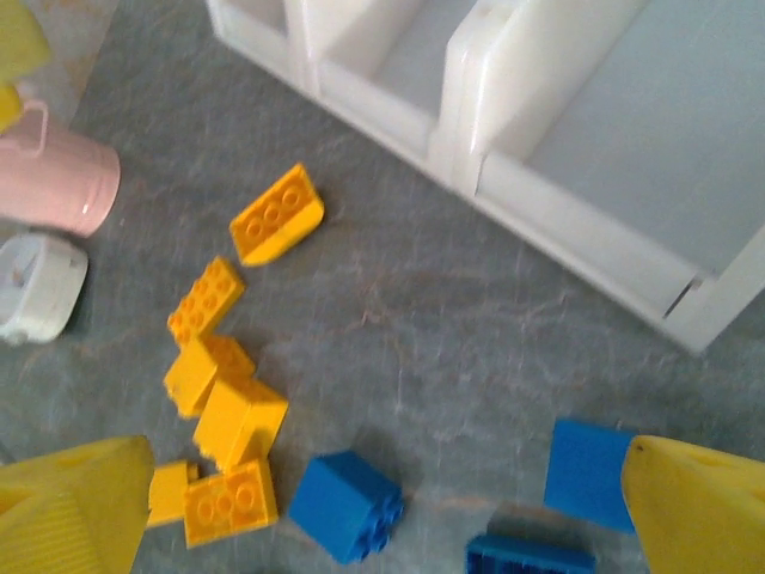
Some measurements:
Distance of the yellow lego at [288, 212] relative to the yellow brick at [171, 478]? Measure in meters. 0.18 m.
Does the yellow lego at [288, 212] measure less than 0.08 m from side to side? Yes.
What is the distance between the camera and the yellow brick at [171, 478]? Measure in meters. 0.29 m.
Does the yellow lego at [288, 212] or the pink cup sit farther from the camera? The pink cup.
